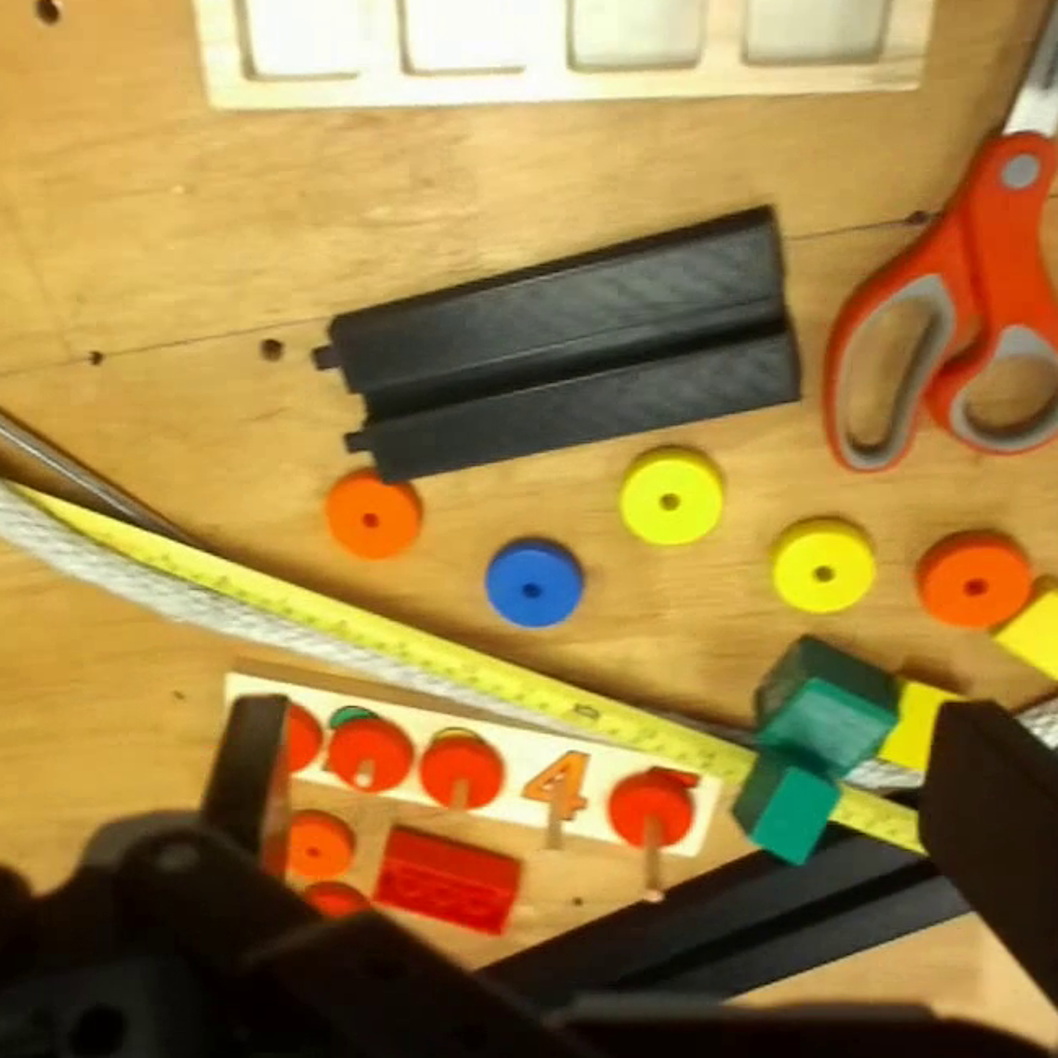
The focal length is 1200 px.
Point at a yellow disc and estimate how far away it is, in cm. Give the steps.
Location: (677, 483)
Edges: (620, 496), (724, 496)
Span in pixels = 724 − 620 = 104 px
Real span ≈ 3.7 cm
Distance = focal length × real span ÷ span in pixels = 1200 × 3.7 ÷ 104 = 42.7 cm
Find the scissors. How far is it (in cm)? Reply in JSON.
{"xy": [974, 276], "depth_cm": 38.0}
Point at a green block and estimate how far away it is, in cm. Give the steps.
Location: (828, 695)
Edges: (803, 759), (850, 655)
Span in pixels = √((850 − 803)² + (759 − 655)²) = 114 px
Real span ≈ 4.4 cm
Distance = focal length × real span ÷ span in pixels = 1200 × 4.4 ÷ 114 = 46.3 cm
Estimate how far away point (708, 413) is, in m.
0.415
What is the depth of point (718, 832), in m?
0.538
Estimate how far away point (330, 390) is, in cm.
45.0
